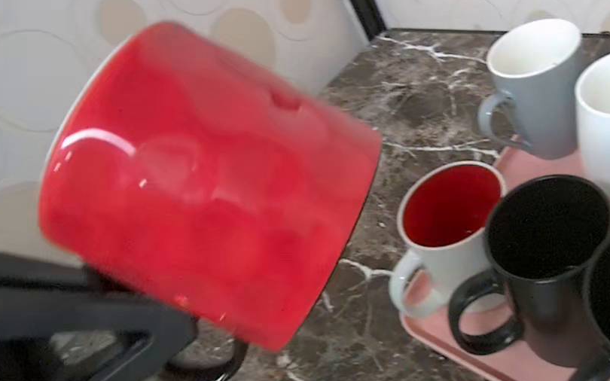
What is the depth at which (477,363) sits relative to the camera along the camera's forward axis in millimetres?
349

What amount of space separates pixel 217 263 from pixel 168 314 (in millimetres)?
53

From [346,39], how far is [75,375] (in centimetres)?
74.0

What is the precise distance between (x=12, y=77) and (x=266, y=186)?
0.58 meters

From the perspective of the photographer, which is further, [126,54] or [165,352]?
[165,352]

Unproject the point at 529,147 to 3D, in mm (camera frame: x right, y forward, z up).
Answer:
(209, 436, 38)

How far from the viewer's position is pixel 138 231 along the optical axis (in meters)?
0.17

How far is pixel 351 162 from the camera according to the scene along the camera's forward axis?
17.1 cm

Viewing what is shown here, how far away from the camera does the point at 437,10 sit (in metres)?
0.76

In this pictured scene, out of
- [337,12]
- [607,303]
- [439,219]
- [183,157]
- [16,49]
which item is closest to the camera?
[183,157]

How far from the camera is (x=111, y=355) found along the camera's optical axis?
21.8 cm

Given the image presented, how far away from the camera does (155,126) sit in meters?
0.16

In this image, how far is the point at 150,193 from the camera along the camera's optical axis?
0.16 metres

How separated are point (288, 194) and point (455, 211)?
0.877ft

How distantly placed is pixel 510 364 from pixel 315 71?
2.012 feet

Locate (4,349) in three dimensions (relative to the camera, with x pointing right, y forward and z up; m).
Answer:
(-0.096, 0.203, -0.050)

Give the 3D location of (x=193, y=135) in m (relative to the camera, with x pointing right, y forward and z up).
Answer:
(-0.030, 0.163, 0.015)

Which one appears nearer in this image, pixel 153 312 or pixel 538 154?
pixel 153 312

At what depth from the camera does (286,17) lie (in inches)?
32.00

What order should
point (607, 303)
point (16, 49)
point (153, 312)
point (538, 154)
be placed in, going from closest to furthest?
point (153, 312), point (607, 303), point (538, 154), point (16, 49)

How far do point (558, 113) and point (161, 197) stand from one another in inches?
13.85

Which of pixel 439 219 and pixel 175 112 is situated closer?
pixel 175 112

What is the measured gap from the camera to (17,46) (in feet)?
2.12
